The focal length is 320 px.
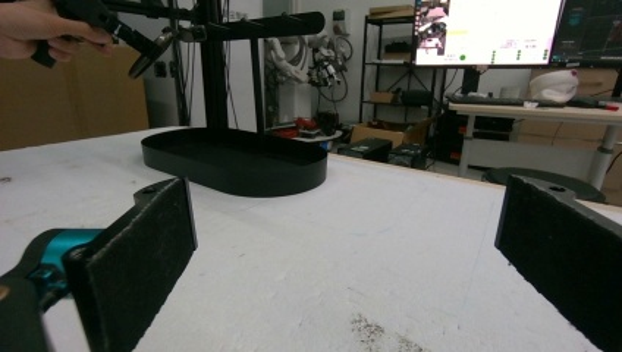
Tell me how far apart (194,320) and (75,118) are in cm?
147.9

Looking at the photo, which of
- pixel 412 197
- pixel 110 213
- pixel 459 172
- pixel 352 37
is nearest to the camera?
pixel 110 213

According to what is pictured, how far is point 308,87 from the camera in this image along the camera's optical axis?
123.08 inches

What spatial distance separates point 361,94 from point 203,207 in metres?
2.859

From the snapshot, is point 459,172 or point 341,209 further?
point 459,172

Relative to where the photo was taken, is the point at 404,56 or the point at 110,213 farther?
the point at 404,56

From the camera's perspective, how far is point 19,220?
0.284 meters

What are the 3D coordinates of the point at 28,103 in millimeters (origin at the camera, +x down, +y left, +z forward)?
(-267, 1039, 1167)

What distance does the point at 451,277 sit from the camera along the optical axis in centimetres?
21.3

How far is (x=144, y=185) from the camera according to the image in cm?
37.1

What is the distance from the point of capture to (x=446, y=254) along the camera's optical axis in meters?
0.241

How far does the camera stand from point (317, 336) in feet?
0.544

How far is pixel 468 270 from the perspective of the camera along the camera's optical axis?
222 mm

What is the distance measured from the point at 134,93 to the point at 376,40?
7.707 feet

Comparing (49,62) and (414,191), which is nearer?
(414,191)

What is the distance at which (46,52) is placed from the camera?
402 millimetres

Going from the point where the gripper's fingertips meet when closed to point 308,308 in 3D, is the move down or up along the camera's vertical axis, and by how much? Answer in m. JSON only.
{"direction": "down", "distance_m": 0.071}

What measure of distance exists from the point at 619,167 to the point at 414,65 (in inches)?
65.44

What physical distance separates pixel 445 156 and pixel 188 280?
2781 mm

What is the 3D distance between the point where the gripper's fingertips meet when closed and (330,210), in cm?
20.2

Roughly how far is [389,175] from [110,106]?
1438mm

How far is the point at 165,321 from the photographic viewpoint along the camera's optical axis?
17.3 cm

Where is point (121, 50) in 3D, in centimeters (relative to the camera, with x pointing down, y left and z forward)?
(-56.4, 85.5, 142.7)

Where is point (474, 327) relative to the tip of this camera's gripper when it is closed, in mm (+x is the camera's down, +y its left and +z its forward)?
(76, -80, 60)

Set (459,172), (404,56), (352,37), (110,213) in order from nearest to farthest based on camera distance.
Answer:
1. (110,213)
2. (459,172)
3. (404,56)
4. (352,37)

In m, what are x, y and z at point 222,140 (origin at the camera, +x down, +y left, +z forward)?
(-0.062, 0.154, 0.555)

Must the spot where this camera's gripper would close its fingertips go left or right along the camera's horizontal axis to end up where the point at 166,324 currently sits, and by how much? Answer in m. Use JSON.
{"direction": "left", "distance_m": 0.087}
